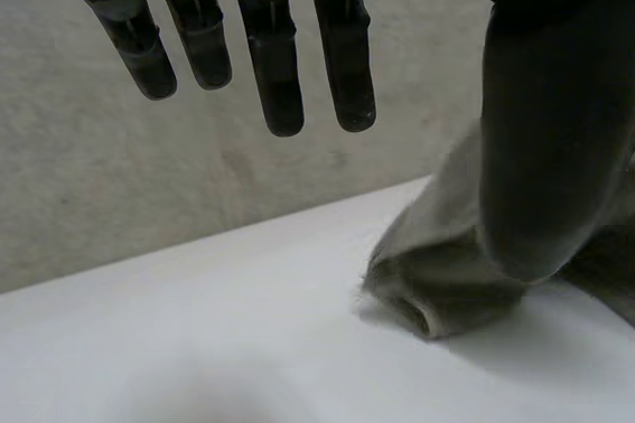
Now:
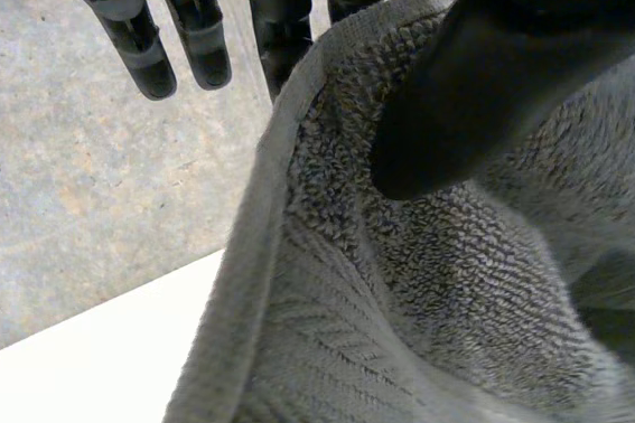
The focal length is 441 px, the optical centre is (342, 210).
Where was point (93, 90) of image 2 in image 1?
[1, 64]
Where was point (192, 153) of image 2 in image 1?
[109, 150]
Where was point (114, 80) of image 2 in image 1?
[28, 57]
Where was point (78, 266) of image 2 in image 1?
out of view
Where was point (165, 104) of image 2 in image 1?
[84, 93]
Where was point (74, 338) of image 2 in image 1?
out of view
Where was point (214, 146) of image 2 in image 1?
[132, 145]
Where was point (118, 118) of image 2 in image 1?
[26, 99]
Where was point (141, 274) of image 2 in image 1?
[27, 275]
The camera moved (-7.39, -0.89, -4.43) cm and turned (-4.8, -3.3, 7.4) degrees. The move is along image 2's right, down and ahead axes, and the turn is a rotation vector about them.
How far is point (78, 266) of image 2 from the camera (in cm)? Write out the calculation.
In image 1: out of view, so can't triangulate
Depth ≈ 61.2 cm
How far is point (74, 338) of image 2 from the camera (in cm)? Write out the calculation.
In image 1: out of view, so can't triangulate
Depth ≈ 55.1 cm
